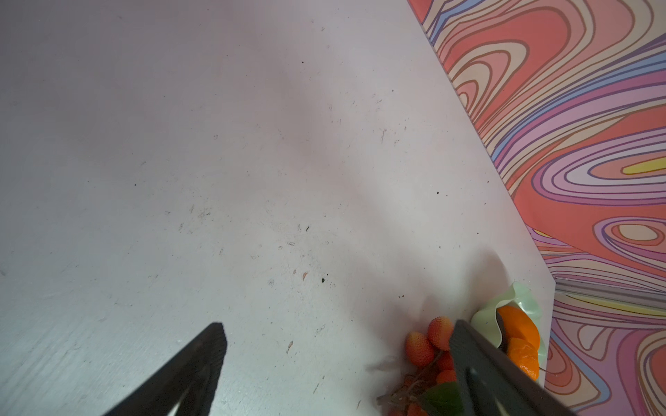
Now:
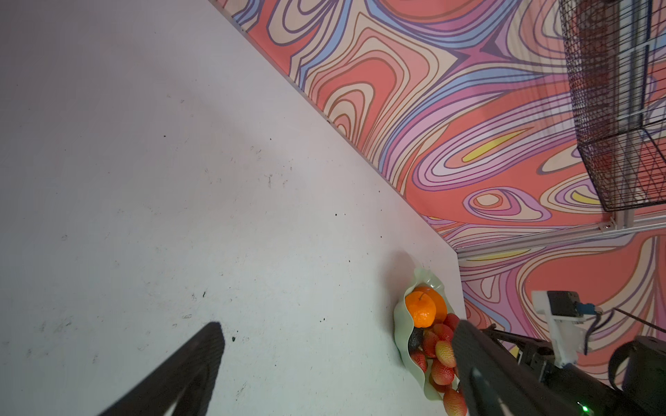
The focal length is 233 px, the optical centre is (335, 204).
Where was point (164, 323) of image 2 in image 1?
[272, 242]
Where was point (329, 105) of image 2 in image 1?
[458, 66]
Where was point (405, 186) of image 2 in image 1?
[518, 185]
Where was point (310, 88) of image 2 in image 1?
[443, 42]
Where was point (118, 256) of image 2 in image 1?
[250, 168]
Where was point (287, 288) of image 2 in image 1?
[376, 251]
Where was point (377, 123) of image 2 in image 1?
[513, 98]
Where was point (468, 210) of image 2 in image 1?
[597, 237]
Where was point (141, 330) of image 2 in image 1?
[255, 241]
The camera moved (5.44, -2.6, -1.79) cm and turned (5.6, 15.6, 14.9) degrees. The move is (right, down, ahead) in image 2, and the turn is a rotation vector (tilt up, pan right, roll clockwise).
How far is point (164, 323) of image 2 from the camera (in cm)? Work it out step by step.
In image 1: (272, 242)
Lens distortion: small, but non-square pixels can throw off triangulation
Depth: about 21.5 cm
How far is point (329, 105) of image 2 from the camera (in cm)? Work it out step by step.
In image 1: (458, 66)
Lens distortion: small, but non-square pixels can throw off triangulation
Depth: about 52.0 cm
